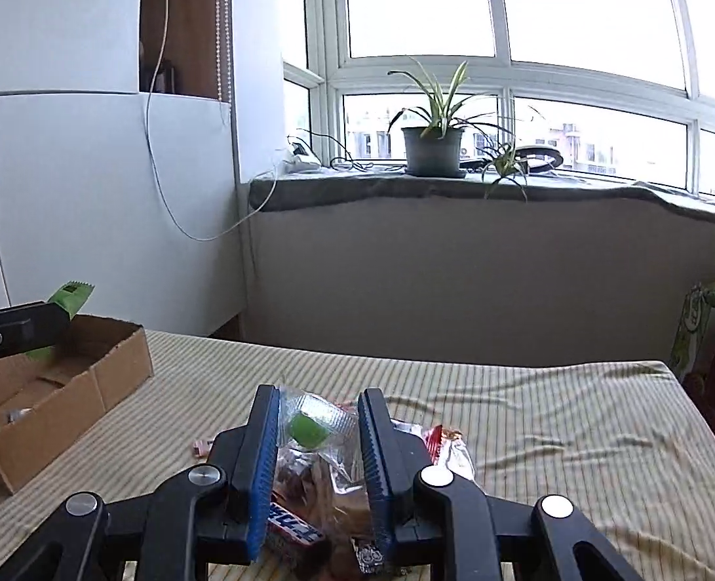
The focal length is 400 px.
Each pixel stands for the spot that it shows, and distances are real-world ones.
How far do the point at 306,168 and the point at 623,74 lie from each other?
54.43 inches

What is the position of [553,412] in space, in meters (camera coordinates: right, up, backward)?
(0.206, -0.124, -0.370)

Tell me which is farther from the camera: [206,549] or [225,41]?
[225,41]

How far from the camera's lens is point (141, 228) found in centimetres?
62.4

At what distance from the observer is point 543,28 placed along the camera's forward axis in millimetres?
1249

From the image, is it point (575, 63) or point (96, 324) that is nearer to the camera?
point (96, 324)

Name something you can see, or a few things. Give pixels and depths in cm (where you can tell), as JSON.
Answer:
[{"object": "clear-wrapped green candy", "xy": [309, 428]}, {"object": "worktop", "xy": [575, 472], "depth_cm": 28.8}]

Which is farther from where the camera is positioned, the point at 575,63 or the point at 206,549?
the point at 575,63

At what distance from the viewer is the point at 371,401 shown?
0.358ft

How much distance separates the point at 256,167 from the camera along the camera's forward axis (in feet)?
3.266

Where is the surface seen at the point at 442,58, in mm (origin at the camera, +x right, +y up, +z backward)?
(353, 905, -1379)

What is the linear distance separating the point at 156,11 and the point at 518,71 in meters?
1.275

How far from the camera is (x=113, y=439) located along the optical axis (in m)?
0.322

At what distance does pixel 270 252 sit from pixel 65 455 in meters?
0.711

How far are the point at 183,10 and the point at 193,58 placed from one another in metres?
0.144

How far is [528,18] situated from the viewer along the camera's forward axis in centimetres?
124.8

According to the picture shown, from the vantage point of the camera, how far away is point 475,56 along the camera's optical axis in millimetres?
1342

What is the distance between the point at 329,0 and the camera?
1354mm
